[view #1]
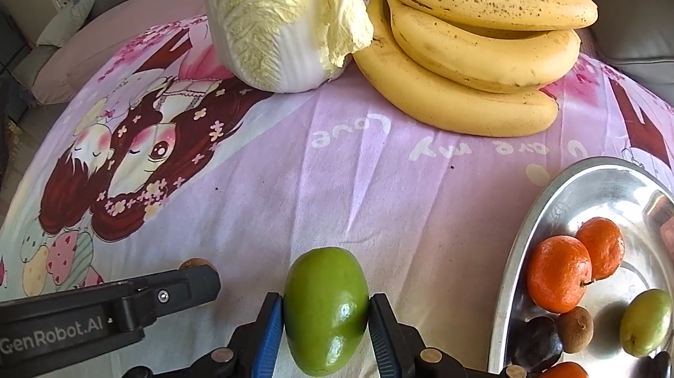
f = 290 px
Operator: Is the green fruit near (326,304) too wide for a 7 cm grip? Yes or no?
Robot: no
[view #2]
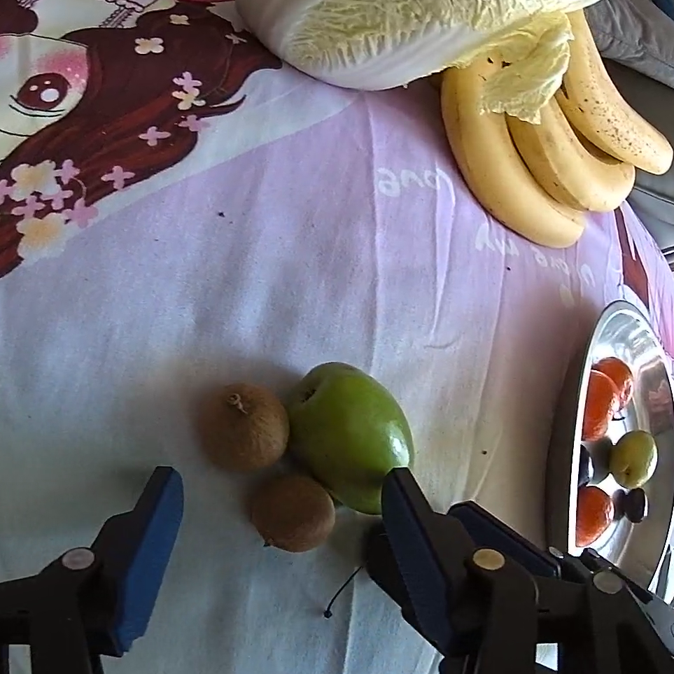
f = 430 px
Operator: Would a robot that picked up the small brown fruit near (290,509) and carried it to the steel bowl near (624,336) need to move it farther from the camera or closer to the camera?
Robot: farther
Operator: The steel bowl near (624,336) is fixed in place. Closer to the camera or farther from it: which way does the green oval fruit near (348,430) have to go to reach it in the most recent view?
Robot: farther
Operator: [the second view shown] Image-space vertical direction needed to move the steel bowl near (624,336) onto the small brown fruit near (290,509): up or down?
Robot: down
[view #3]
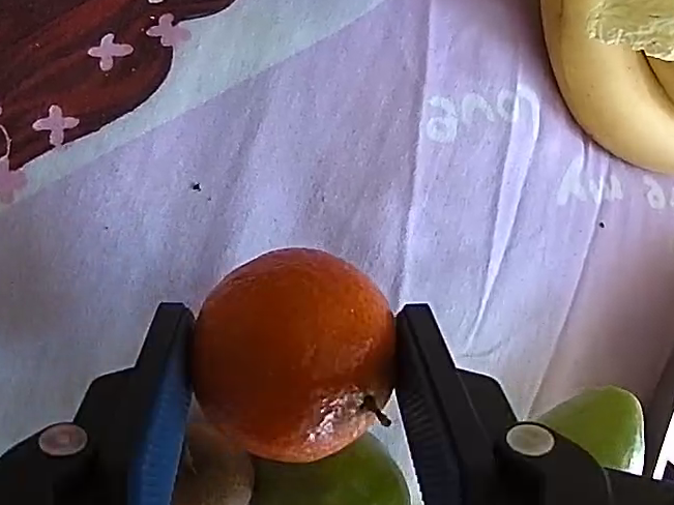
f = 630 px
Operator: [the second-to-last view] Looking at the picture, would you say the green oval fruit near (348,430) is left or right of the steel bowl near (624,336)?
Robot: left
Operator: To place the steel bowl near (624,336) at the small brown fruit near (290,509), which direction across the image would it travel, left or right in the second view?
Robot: left
